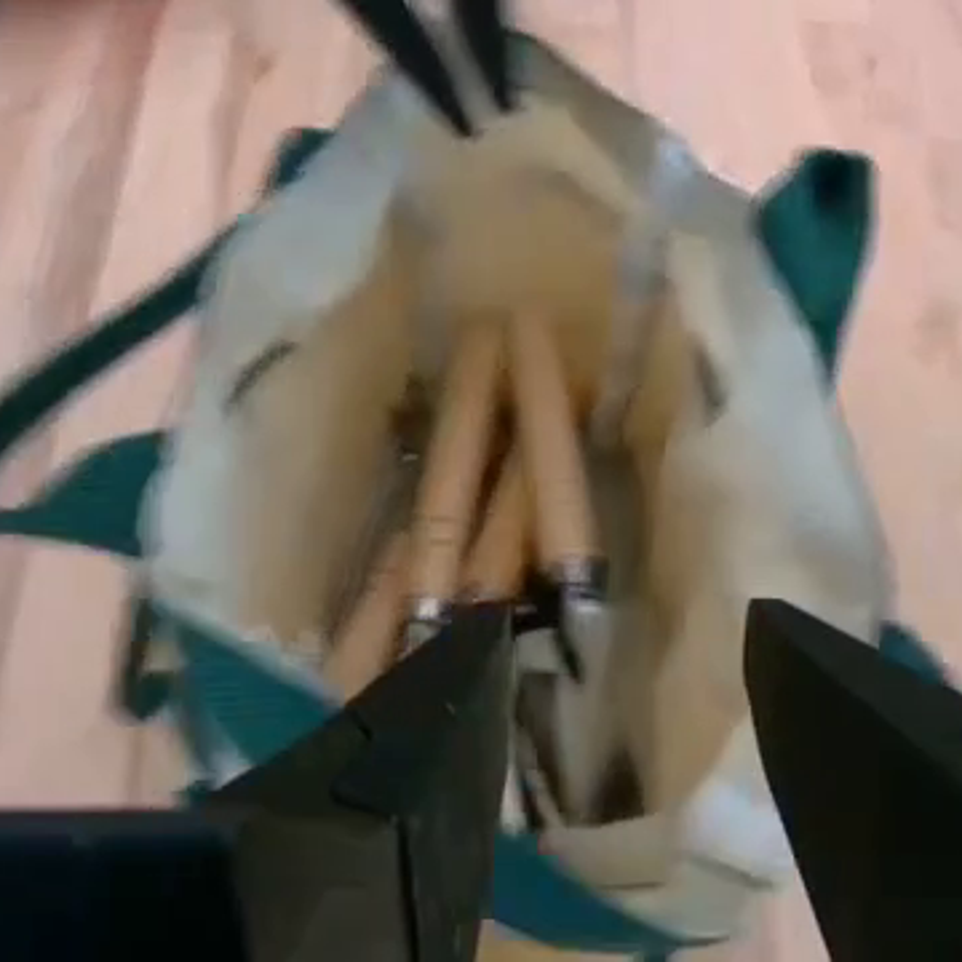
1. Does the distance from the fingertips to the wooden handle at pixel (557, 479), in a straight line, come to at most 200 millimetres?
yes
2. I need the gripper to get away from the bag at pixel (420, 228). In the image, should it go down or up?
down
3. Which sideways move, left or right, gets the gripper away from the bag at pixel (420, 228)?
right
